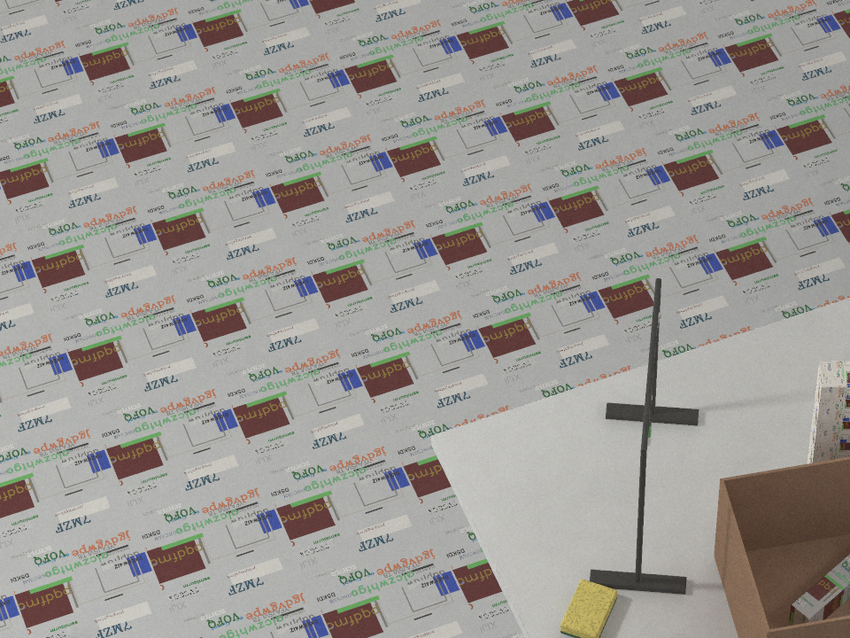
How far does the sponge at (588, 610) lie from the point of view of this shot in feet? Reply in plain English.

It's roughly 15.7 feet from the lens.

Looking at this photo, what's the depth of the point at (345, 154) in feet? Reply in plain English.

21.9 feet from the camera.

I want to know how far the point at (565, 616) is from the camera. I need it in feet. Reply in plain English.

15.7 feet or so.

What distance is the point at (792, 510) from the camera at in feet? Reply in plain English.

I'd say 15.8 feet.

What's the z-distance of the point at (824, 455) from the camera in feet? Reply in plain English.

16.0 feet or so.

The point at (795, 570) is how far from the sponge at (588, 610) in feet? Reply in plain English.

Estimated: 1.2 feet.

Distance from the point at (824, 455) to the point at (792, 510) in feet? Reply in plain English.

Roughly 0.4 feet in a straight line.

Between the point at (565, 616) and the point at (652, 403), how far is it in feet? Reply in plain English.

About 1.5 feet.

